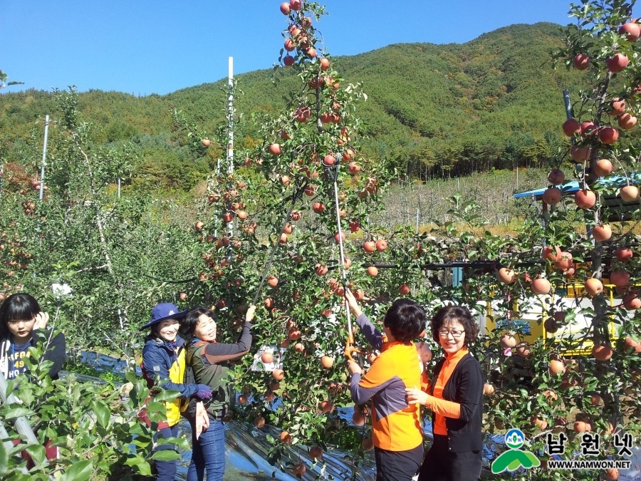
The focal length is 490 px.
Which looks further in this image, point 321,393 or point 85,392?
point 321,393

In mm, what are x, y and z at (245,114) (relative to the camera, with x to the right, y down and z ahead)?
(-765, -1284, 4988)

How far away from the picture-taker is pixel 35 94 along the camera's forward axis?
50.3 m

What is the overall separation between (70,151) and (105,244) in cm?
162

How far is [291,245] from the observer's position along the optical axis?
10.7ft

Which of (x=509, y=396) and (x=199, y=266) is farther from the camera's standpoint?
(x=199, y=266)

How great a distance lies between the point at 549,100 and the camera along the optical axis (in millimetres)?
60688

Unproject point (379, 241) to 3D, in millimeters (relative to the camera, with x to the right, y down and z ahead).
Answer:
(360, 9, 3004)

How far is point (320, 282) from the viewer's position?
2.96 metres

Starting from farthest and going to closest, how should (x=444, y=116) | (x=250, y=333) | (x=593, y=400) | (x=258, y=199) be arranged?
(x=444, y=116) > (x=258, y=199) > (x=250, y=333) > (x=593, y=400)

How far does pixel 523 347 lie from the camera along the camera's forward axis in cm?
247

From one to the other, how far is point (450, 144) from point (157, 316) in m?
42.5

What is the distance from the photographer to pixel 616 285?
230cm

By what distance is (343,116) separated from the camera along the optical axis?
313 centimetres

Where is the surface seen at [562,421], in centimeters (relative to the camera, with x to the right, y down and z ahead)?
(116, 87, 236)

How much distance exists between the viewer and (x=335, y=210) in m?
3.00

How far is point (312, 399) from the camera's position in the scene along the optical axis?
2.91 metres

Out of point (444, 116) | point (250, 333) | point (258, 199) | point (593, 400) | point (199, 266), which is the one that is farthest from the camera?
point (444, 116)

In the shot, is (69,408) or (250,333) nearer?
(69,408)

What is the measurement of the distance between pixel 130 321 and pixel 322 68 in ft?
13.2

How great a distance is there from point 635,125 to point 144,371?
2750 mm

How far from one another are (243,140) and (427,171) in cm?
3588

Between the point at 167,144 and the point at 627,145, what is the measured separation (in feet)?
138
